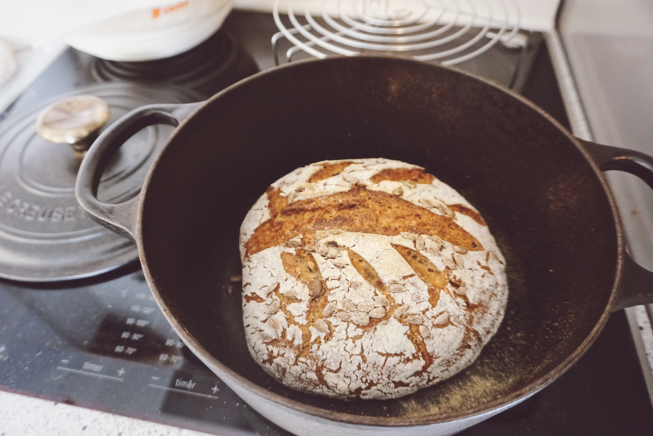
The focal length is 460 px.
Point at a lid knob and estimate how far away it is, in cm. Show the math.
Location: (73, 121)
Endpoints: (36, 131), (108, 112)
Apparent span = √((108 − 36)² + (131 − 112)²) = 74 px
Actual span ≈ 6.0 cm
Depth = focal length × actual span / apparent span = 460 × 6.0 / 74 = 37.3 cm
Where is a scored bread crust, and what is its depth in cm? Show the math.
Location: (367, 280)
Endpoints: (243, 268), (506, 292)
Apparent span = √((506 − 243)² + (292 − 268)²) = 264 px
Actual span ≈ 17.5 cm
Depth = focal length × actual span / apparent span = 460 × 17.5 / 264 = 30.5 cm
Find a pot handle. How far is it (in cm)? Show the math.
Location: (105, 151)
Endpoints: (91, 217), (155, 105)
Apparent span = √((155 − 91)² + (217 − 105)²) = 129 px
Actual span ≈ 8.0 cm
Depth = focal length × actual span / apparent span = 460 × 8.0 / 129 = 28.5 cm
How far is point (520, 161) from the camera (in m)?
0.343
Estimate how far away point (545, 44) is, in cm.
48.6
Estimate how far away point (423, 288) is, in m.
0.292
